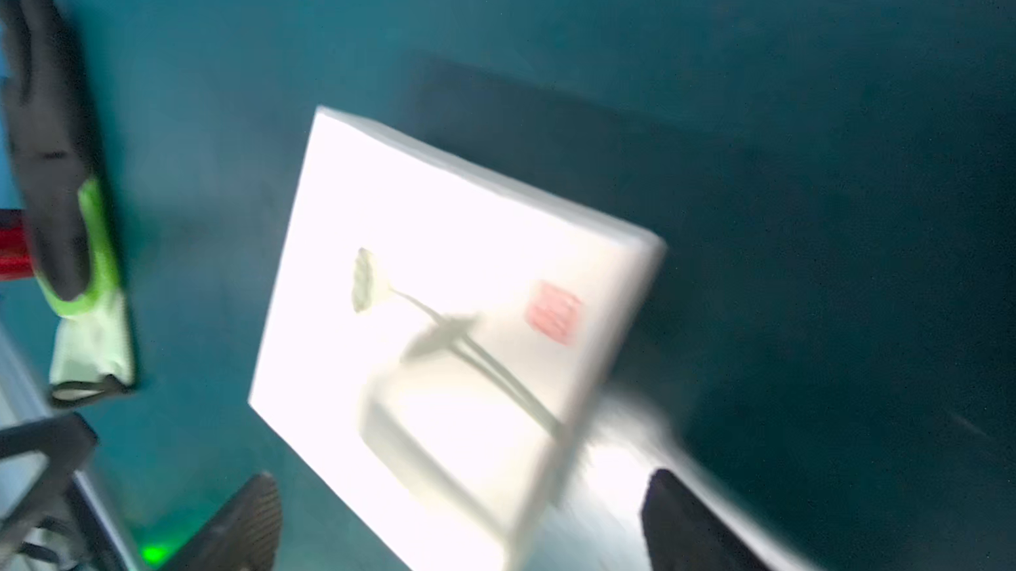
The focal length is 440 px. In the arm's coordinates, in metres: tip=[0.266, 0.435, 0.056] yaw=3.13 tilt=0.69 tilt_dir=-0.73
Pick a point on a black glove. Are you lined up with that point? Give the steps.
Black glove: at (46, 154)
Going straight down, the gripper lands at: (460, 503)
Gap right in the image ≈ -0.296 m
Gap up in the image ≈ 0.103 m
Image right, in the arm's axes = (cos(yaw), sin(yaw)) = (cos(3.13), sin(3.13)) = (-1.000, 0.012)
Image up, in the arm's axes = (-sin(yaw), cos(yaw)) = (-0.012, -1.000)
Move = gap right · image right + gap up · image up = -0.296 · (-1.000, 0.012) + 0.103 · (-0.012, -1.000) = (0.295, -0.107) m
Goal = tip + move = (0.266, 0.435) + (0.295, -0.107) = (0.561, 0.328) m
Distance to move = √(0.295² + (-0.107)²) = 0.314 m
Lined up (within 0.02 m)? 0.314 ≥ 0.02, so no
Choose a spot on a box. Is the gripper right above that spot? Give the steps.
Box: at (454, 324)
Going straight down, the gripper lands at: (460, 503)
Gap right in the image ≈ -0.001 m
Gap up in the image ≈ 0.038 m
Image right, in the arm's axes = (cos(yaw), sin(yaw)) = (cos(3.13), sin(3.13)) = (-1.000, 0.012)
Image up, in the arm's axes = (-sin(yaw), cos(yaw)) = (-0.012, -1.000)
Move = gap right · image right + gap up · image up = -0.001 · (-1.000, 0.012) + 0.038 · (-0.012, -1.000) = (0.001, -0.038) m
Goal = tip + move = (0.266, 0.435) + (0.001, -0.038) = (0.267, 0.397) m
Distance to move = √(0.001² + (-0.038)²) = 0.038 m
Lined up (within 0.02 m)? 0.038 ≥ 0.02, so no
